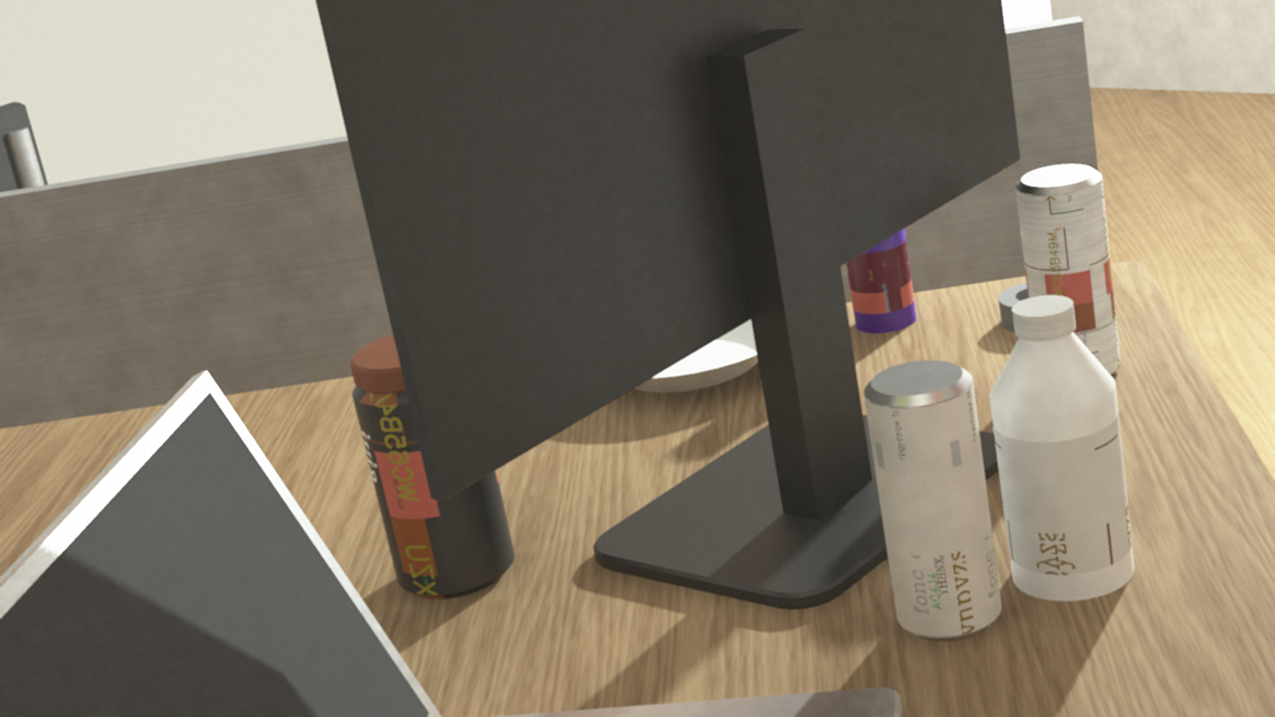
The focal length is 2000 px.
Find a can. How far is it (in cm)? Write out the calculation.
Position in the image: (1071, 251)
Endpoints: (1026, 276), (1109, 268)
Apparent size = √((1109 − 1026)² + (276 − 268)²) = 83 px
Physical size ≈ 5.1 cm
Depth = focal length × physical size / apparent size = 2000 × 5.1 / 83 = 122.9 cm
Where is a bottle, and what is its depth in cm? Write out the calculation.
Position in the image: (1060, 460)
Endpoints: (1041, 296), (1076, 599)
Apparent size = √((1076 − 1041)² + (599 − 296)²) = 305 px
Physical size ≈ 15.6 cm
Depth = focal length × physical size / apparent size = 2000 × 15.6 / 305 = 102.3 cm
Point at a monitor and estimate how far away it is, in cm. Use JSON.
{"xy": [661, 235], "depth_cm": 105.1}
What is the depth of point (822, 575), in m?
1.071
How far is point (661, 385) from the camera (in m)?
1.377
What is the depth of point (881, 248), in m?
1.406
